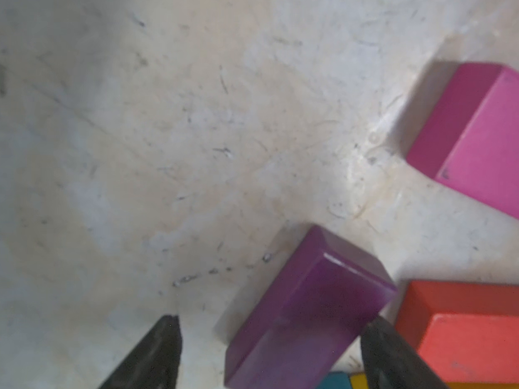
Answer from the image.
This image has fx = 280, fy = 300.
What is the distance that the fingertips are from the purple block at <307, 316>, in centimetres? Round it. 2 cm
